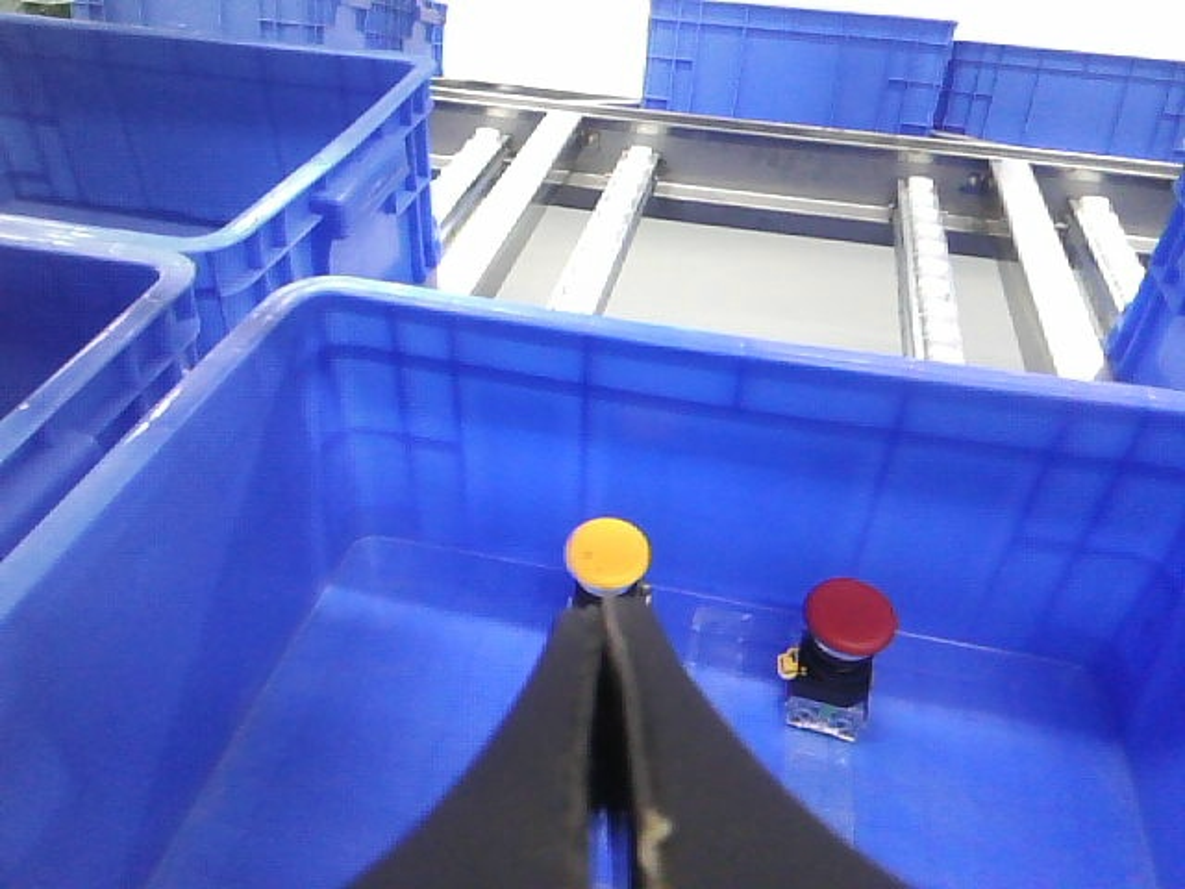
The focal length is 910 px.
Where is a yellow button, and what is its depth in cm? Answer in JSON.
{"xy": [606, 554], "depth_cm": 40.6}
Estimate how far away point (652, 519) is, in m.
0.46
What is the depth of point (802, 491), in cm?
42.8
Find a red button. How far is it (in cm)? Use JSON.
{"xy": [848, 612], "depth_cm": 39.0}
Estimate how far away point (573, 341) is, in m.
0.40
